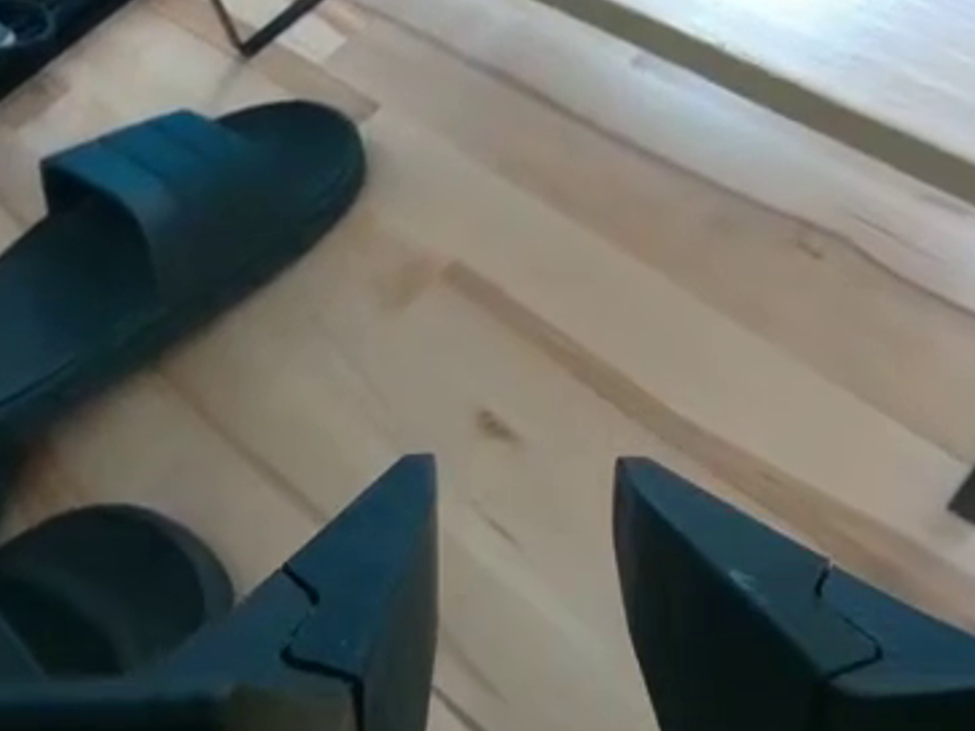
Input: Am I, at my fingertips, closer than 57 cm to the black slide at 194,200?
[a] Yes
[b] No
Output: a
